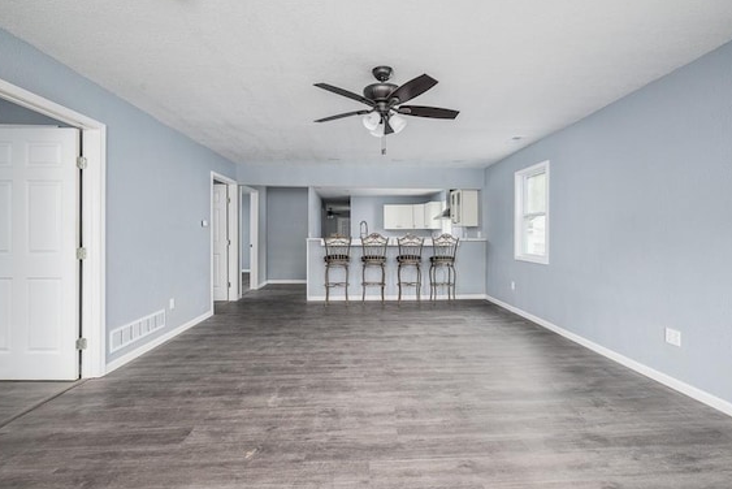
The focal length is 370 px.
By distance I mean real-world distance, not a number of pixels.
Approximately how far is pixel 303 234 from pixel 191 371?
18.7 feet

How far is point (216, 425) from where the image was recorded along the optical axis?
2.23 meters

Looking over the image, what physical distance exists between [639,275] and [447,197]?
16.9ft

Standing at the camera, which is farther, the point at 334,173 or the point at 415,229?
the point at 415,229

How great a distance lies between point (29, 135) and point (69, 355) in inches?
67.5

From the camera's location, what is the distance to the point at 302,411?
2.39 m

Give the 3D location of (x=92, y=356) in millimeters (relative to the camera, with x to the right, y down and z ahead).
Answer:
(-2174, 896, 3002)

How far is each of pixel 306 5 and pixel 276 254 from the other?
7.20 meters

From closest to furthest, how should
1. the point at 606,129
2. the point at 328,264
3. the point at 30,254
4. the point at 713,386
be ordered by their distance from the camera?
the point at 713,386, the point at 30,254, the point at 606,129, the point at 328,264

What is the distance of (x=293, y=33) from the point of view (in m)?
2.19

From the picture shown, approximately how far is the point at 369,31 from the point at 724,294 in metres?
2.80

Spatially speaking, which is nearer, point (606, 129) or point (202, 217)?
point (606, 129)

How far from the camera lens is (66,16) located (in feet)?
6.77

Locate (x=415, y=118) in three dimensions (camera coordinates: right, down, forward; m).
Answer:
(0.53, -1.33, 3.84)

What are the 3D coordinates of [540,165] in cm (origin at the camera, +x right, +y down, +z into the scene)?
(225, -101, 461)

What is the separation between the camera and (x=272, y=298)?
6680 millimetres

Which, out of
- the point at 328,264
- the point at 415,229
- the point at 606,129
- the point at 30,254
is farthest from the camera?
the point at 415,229

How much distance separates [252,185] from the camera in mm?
6535

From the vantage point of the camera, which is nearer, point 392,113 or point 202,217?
point 392,113

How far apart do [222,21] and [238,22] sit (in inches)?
3.4

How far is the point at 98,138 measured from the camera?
299cm

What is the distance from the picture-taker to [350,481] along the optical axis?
1718mm

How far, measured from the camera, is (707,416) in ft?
7.40
